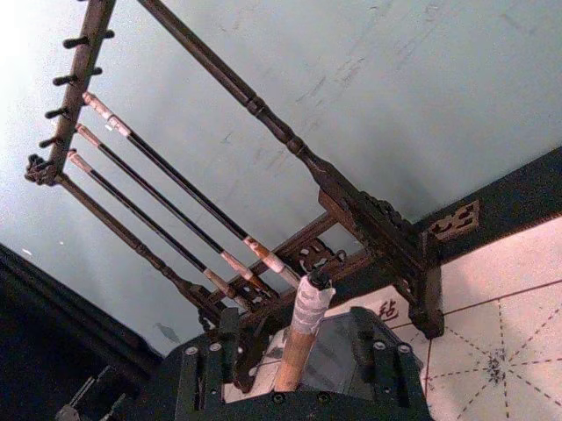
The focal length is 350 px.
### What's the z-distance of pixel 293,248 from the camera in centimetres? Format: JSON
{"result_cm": 31.5}

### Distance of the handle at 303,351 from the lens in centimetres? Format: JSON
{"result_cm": 17.1}

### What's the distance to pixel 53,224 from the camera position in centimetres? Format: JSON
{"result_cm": 73.4}

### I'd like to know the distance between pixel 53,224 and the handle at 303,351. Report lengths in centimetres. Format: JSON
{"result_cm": 75.2}

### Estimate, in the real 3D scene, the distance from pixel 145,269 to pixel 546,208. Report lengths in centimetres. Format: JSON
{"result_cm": 66.9}

